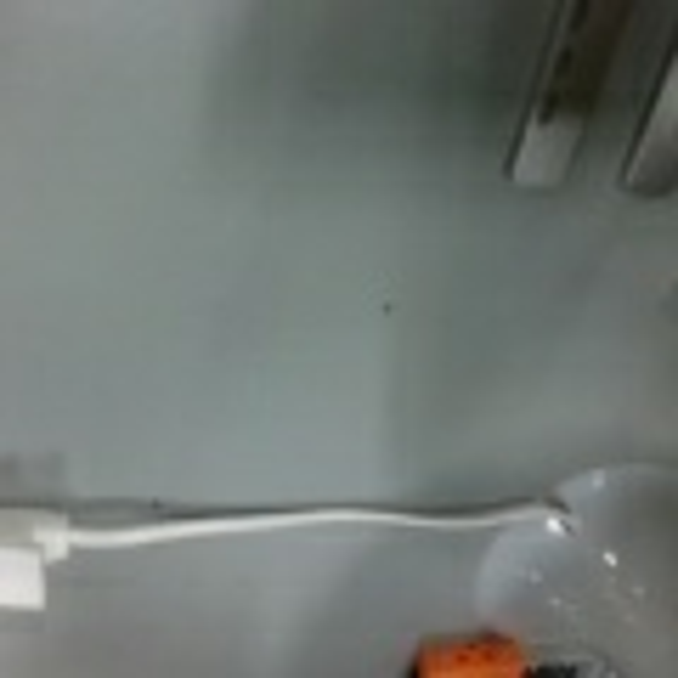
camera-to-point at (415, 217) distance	31.4 centimetres
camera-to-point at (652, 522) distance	42.9 centimetres
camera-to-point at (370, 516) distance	38.1 centimetres
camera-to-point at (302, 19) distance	26.8 centimetres
